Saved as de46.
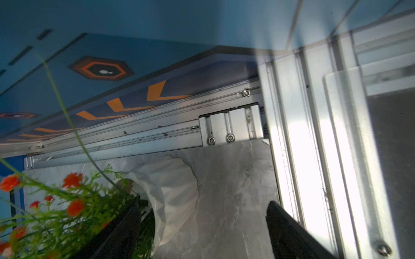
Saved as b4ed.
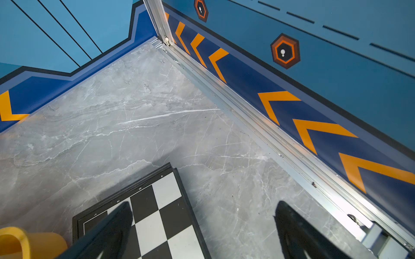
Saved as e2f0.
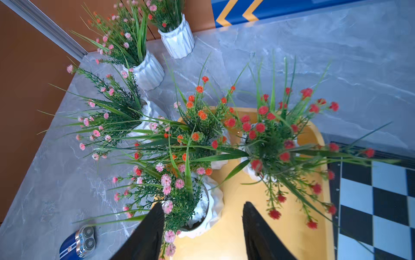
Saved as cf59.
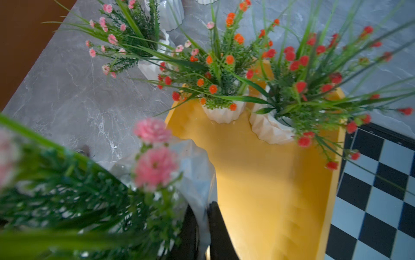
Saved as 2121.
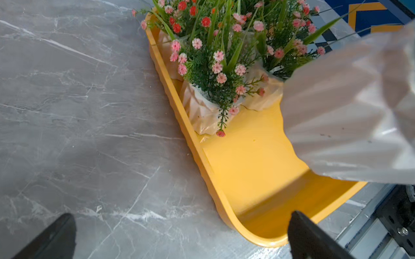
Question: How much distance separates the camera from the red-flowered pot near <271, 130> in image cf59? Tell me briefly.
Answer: Maybe 221 millimetres.

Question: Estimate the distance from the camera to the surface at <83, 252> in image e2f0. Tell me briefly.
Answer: About 301 millimetres.

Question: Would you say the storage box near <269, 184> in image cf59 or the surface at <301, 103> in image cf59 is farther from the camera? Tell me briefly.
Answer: That's the storage box near <269, 184> in image cf59.

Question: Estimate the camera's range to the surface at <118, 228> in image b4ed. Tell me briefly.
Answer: About 81 millimetres from the camera.

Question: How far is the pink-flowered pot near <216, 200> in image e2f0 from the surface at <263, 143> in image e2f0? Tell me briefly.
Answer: That's roughly 127 millimetres.

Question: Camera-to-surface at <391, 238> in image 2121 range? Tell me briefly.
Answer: 399 millimetres from the camera.

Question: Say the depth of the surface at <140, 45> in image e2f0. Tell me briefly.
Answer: I'd say 348 millimetres.

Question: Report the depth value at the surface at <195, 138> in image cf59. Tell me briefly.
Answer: Approximately 303 millimetres.

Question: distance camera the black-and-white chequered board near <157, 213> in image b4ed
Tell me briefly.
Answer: Its depth is about 201 millimetres.

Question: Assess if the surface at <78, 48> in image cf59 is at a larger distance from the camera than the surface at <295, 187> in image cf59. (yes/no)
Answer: Yes

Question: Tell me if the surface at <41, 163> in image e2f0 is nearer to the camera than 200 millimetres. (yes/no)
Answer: No

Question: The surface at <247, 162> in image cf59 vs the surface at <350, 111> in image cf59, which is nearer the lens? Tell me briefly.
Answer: The surface at <350, 111> in image cf59 sits closer.

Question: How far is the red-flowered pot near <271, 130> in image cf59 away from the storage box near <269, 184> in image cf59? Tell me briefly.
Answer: My estimate is 96 millimetres.

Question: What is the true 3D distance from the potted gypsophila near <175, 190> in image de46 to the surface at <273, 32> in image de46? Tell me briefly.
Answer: I'd say 172 millimetres.

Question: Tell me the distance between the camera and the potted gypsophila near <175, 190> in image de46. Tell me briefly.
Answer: I'd say 166 millimetres.

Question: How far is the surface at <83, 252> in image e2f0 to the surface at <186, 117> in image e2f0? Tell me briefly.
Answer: Best guess: 355 millimetres.

